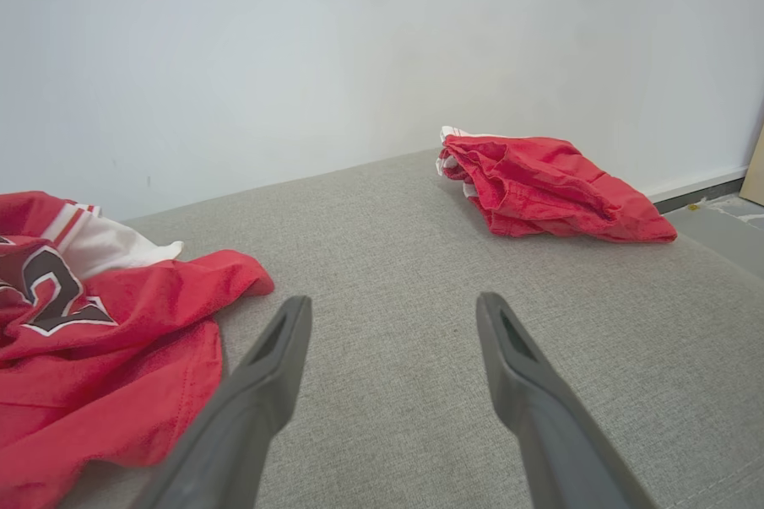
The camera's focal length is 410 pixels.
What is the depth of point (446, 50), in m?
0.642
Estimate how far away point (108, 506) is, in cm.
19.0
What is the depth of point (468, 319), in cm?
26.5
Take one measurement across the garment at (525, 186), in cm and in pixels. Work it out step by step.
True span ≈ 16.6 cm
Edges: (450, 178), (647, 199)
Apparent span = √((647 - 450)² + (199 - 178)²) = 198 px
